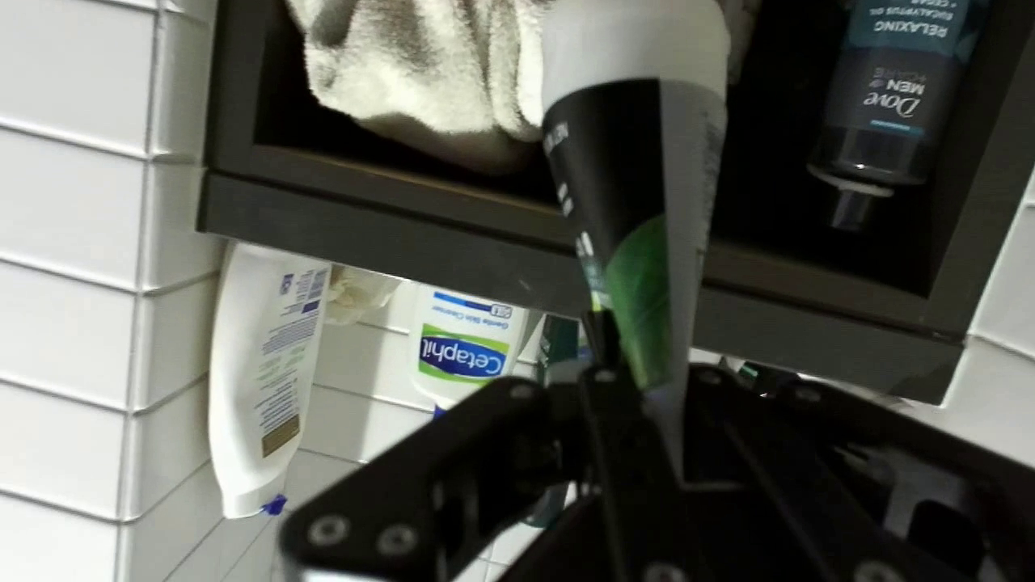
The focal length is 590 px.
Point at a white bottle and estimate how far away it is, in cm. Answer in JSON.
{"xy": [469, 328], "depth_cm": 51.7}
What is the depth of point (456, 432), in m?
0.107
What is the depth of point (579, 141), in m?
0.141
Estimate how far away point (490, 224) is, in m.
0.336
